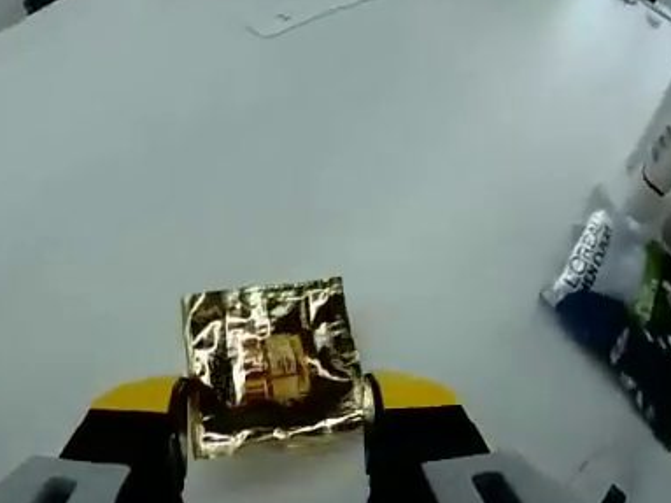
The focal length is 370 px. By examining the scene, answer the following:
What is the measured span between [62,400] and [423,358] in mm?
177

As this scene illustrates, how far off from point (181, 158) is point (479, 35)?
33.8 cm

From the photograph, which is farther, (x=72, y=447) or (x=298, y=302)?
(x=298, y=302)

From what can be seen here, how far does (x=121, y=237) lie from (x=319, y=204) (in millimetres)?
118

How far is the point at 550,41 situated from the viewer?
358mm

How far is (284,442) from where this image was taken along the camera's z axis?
0.376ft

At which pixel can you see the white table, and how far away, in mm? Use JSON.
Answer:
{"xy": [225, 104], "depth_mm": 255}

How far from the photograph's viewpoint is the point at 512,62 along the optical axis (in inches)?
12.25

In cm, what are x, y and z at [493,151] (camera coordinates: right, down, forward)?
(11.3, -6.5, 23.7)

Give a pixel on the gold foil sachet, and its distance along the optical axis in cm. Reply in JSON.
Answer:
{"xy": [270, 363], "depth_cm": 12.2}

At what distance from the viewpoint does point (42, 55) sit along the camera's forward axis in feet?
1.084

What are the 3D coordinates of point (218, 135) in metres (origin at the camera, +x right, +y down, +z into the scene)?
(-0.079, -0.079, 0.236)

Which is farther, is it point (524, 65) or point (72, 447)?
point (524, 65)

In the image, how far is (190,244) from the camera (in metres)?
0.190

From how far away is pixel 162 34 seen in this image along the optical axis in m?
0.330

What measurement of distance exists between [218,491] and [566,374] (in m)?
0.174

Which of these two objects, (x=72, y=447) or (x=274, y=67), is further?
(x=274, y=67)

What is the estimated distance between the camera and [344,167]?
8.80 inches

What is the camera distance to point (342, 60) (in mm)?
292
